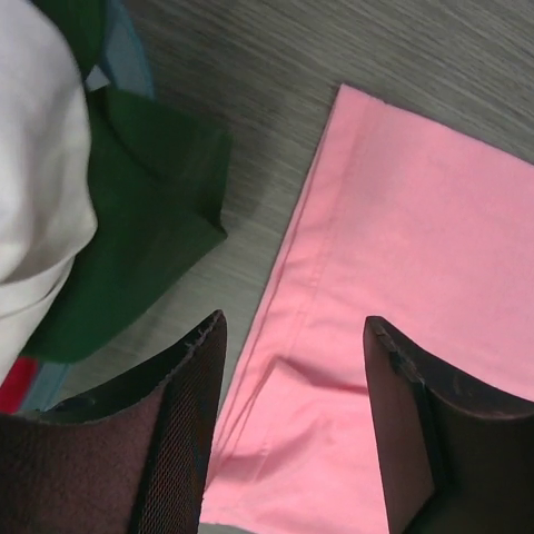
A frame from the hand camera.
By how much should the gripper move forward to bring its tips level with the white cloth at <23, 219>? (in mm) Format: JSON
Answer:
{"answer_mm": 18}
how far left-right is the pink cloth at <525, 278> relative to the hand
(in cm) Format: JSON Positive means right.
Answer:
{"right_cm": 13.4}
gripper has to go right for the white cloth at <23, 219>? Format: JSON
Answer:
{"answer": false}
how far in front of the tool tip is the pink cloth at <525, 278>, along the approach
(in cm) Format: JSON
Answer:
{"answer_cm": 7.9}
